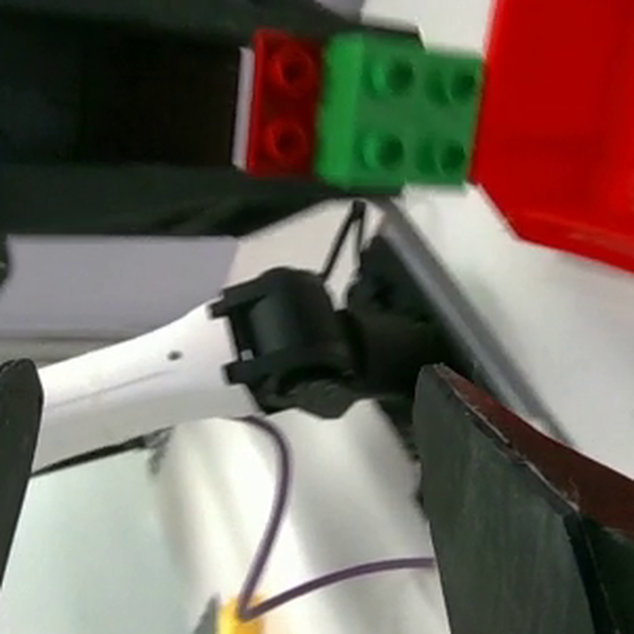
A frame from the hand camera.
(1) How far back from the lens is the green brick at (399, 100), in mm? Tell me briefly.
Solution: Somewhere near 179 millimetres.
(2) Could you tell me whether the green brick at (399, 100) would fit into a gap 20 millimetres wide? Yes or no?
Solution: No
